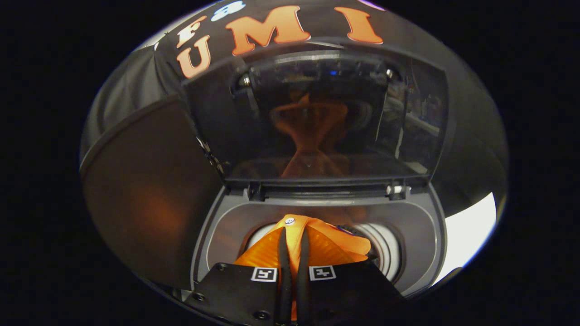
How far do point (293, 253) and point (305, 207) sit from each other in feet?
0.444

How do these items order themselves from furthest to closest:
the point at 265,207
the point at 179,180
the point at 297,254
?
the point at 265,207 → the point at 179,180 → the point at 297,254

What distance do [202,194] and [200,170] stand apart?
49mm

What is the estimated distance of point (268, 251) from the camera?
3.64 inches

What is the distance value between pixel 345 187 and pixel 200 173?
25.5 cm

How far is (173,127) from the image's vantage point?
6.10 inches

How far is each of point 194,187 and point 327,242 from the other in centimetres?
22.6

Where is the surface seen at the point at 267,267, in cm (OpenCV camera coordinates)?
(-1.7, 7.4, 6.9)

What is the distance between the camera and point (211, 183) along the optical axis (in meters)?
0.247

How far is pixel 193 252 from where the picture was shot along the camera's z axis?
15.4 cm

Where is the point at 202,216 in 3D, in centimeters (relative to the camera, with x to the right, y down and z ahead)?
(-16.7, 10.6, 21.3)

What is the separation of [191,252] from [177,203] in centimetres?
10.2

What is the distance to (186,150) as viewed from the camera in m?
0.188

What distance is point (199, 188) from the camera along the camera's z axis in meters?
0.216

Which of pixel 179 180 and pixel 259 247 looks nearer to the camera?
pixel 259 247

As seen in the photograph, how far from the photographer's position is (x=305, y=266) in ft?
0.235

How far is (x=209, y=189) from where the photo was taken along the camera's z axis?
0.789ft

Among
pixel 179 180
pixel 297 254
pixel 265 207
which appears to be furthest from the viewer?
pixel 265 207

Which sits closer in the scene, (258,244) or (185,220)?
(258,244)

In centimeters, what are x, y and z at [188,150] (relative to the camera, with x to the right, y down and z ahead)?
(-17.2, -2.8, 19.2)

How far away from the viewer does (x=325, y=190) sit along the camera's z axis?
0.242 m

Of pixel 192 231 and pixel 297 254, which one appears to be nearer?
pixel 297 254

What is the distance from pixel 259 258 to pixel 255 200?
16.6 cm
